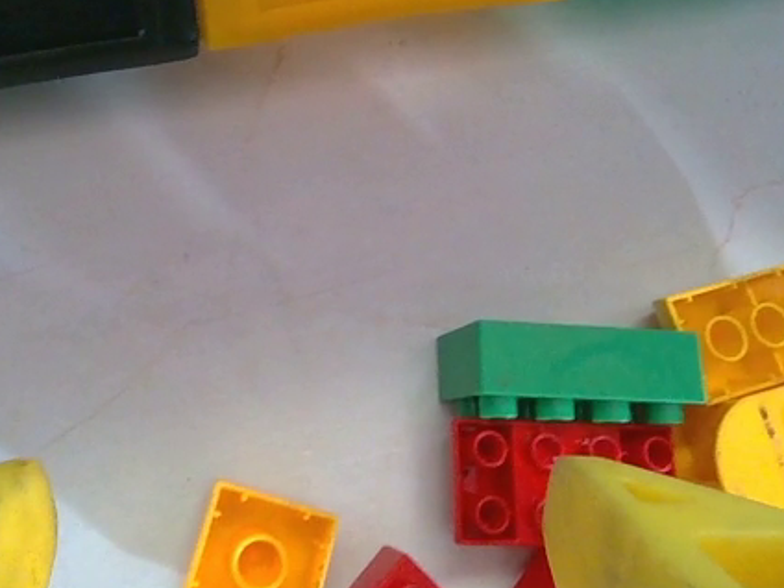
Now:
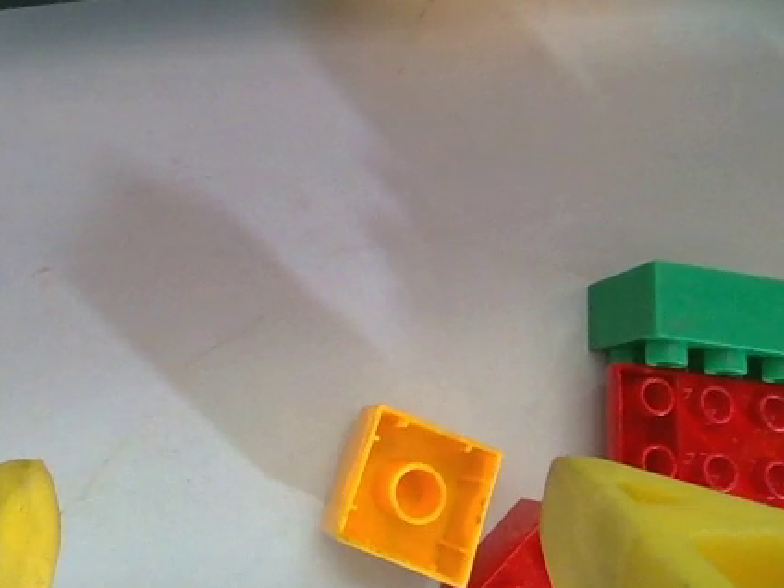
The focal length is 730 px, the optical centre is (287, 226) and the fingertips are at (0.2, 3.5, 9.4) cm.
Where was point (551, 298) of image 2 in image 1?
[402, 352]
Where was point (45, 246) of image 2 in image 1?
out of view
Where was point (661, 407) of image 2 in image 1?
[493, 459]
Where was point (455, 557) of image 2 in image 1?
out of view
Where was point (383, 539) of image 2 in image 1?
out of view
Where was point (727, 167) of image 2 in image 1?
[571, 210]
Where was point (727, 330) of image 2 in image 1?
[552, 380]
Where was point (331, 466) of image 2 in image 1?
[189, 539]
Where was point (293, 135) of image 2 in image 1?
[142, 213]
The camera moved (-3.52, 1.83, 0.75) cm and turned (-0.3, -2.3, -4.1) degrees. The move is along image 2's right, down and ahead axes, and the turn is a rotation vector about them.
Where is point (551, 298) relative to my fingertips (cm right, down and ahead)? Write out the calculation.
Same point in image 1: (402, 352)
Lens distortion: small
With the camera's turn undone = (402, 352) rotated by (0.3, 2.3, 4.1) degrees = (423, 358)
Parallax in x = 423 − 551 = -128 px
Pixels from centre = 423 − 287 = 136 px
Depth = (focal length × move right − pixels from centre × move ahead) ÷ parallax = (730 × (-3.52) − 136 × 0.75) ÷ (-128) = (-2569.6 − 102) ÷ (-128) = -2671.6 ÷ (-128) = 20.9 cm
Right of the camera = (x − centre x) × depth ÷ focal length = (551 − 287) × 20.9 ÷ 730 = 7.6 cm
Down from the camera = (y − centre y) × depth ÷ focal length = (298 − 226) × 20.9 ÷ 730 = 2.1 cm
From the fingertips = (right, down, depth) − fingertips = (7.6, 2.1, 20.9) − (0.2, 3.5, 9.4) = (7.4, -1.4, 11.5) cm
Between the fingers? no
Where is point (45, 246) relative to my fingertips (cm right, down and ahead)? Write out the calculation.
Same point in image 1: out of view, so can't triangulate
Estimated depth ≈ 19.1 cm
Right of the camera = (x − centre x) × depth ÷ focal length = (45 − 287) × 19.1 ÷ 730 = -6.3 cm
Down from the camera = (y − centre y) × depth ÷ focal length = (246 − 226) × 19.1 ÷ 730 = 0.5 cm
From the fingertips = (right, down, depth) − fingertips = (-6.3, 0.5, 19.1) − (0.2, 3.5, 9.4) = (-6.5, -3.0, 9.7) cm
Between the fingers? no
